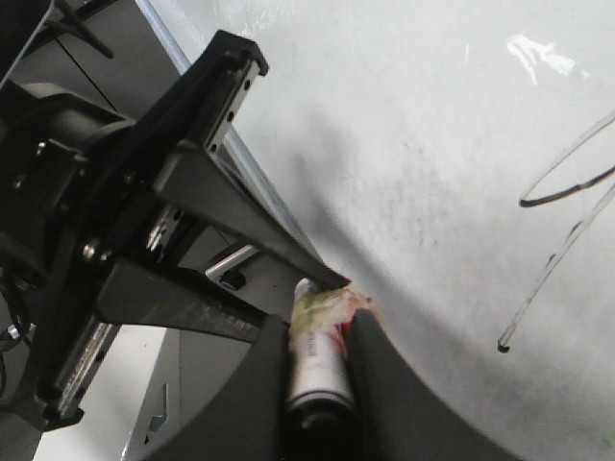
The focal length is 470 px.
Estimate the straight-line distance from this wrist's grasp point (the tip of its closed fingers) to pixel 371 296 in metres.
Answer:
0.154

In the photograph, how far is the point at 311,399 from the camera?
0.262ft

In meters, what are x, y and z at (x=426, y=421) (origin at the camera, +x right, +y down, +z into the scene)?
(0.017, 0.029, 0.068)

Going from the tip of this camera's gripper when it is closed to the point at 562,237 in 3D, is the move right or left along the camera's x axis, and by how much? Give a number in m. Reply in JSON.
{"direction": "right", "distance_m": 0.092}

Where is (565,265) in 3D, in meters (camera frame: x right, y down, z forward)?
(0.094, 0.017, 0.175)

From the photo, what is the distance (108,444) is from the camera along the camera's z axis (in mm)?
436

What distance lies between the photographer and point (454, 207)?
0.216 meters

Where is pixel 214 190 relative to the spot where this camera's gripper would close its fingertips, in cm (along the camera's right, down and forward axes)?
(-3.3, -4.2, 4.0)

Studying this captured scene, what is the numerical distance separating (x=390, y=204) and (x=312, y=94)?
4.00 inches

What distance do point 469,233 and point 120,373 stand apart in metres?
0.374

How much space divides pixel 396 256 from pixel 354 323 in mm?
149

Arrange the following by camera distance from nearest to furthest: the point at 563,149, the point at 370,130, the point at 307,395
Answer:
the point at 307,395, the point at 563,149, the point at 370,130

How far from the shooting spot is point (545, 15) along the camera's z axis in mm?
176

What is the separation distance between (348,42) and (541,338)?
18.6 cm

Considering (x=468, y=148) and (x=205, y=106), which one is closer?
(x=205, y=106)

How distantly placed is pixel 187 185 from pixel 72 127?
50 millimetres

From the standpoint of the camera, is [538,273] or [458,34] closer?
[538,273]

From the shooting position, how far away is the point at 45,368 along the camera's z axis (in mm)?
167

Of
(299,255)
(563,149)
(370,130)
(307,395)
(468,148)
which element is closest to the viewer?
(307,395)

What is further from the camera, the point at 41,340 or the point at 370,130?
the point at 370,130

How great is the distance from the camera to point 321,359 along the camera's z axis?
0.091m

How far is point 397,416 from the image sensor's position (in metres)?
0.070

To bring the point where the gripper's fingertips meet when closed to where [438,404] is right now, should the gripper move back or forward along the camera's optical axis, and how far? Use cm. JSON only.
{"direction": "back", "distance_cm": 4.3}

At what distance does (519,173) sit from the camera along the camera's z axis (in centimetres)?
18.8

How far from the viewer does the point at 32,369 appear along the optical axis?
166mm

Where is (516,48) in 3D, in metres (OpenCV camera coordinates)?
(0.081, -0.068, 0.186)
